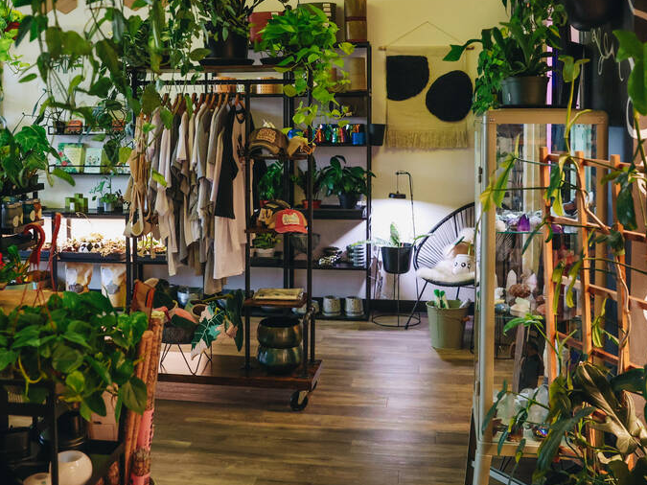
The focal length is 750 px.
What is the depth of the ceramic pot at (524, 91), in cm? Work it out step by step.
Endpoints: (500, 91), (547, 91)
True size ≈ 17.4 cm
Size in the image = 547 − 500 = 47 px
Distance from the camera = focal length × true size ÷ size in the image = 750 × 17.4 ÷ 47 = 277.7 cm
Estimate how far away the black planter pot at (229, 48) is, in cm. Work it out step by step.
Endpoints: (205, 46), (248, 46)
True size ≈ 23.3 cm
Size in the image = 248 − 205 = 43 px
Distance from the camera = focal length × true size ÷ size in the image = 750 × 23.3 ÷ 43 = 406.4 cm
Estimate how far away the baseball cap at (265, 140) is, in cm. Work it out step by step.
Endpoints: (249, 141), (287, 141)
True size ≈ 21.8 cm
Size in the image = 287 − 249 = 38 px
Distance from the camera = focal length × true size ÷ size in the image = 750 × 21.8 ÷ 38 = 430.3 cm
